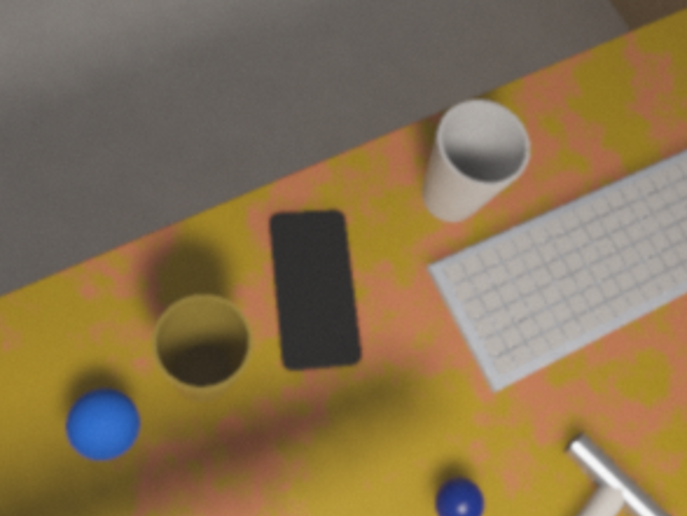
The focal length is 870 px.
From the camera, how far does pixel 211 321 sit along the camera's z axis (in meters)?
0.71

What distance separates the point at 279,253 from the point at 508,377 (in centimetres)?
23.5

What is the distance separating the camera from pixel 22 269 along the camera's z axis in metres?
1.65

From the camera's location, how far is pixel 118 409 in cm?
68.6

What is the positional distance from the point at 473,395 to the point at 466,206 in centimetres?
17.2

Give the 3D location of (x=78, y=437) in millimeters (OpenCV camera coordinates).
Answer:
(-201, 137, 680)

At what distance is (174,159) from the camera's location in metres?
1.76

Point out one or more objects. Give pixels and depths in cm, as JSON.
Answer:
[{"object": "ball", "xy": [101, 423], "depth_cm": 67.8}, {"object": "cup", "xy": [202, 346], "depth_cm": 76.0}, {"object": "phone", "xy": [314, 290], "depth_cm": 78.6}]

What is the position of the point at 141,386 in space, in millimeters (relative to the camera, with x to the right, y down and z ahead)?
(-168, 108, 745)

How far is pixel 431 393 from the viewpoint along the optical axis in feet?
2.56

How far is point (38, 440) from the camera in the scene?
720 mm

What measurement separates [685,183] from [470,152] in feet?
0.78

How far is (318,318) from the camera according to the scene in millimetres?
778

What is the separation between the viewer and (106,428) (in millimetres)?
678
